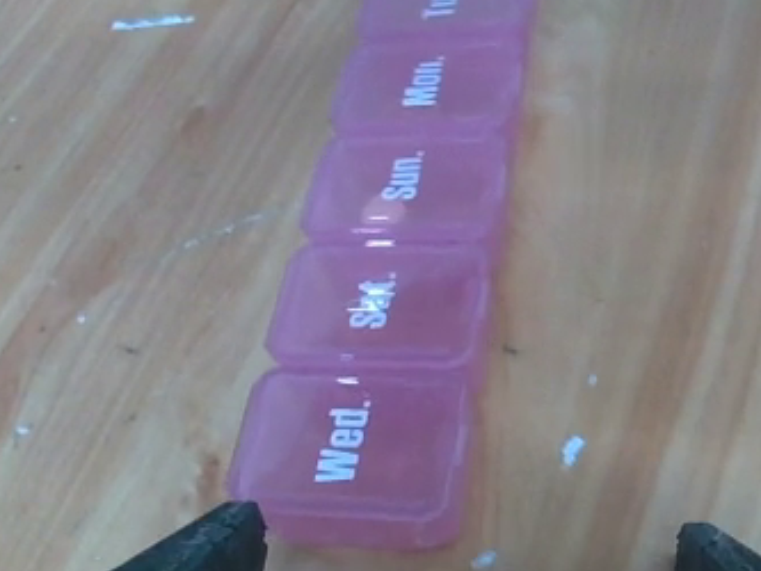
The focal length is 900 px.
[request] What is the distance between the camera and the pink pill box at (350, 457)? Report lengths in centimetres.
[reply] I'd estimate 15.1 cm.
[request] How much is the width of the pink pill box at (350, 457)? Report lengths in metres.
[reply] I'd put it at 0.030 m.
